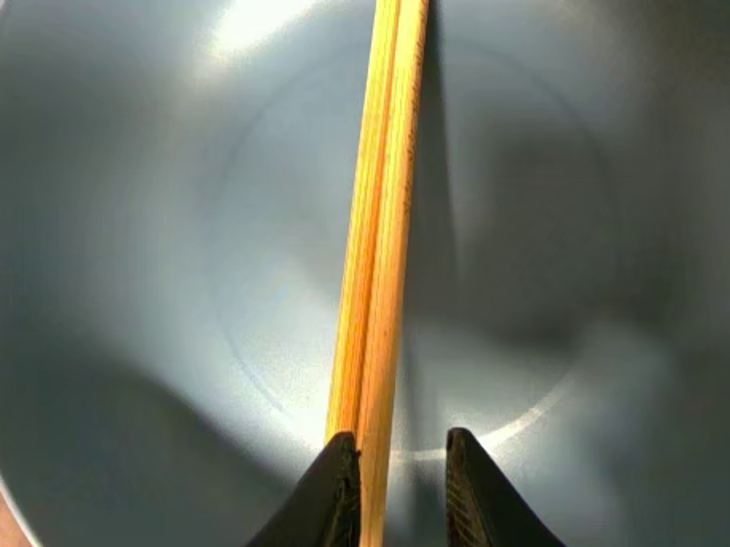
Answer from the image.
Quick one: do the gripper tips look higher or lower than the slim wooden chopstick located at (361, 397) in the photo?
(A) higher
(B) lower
B
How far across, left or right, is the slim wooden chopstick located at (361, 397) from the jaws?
left 6 millimetres
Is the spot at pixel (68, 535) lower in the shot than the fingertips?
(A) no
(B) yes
B
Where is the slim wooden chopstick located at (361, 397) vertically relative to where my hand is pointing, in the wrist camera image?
up 6 millimetres
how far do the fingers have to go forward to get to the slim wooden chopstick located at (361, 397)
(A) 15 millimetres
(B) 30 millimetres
A
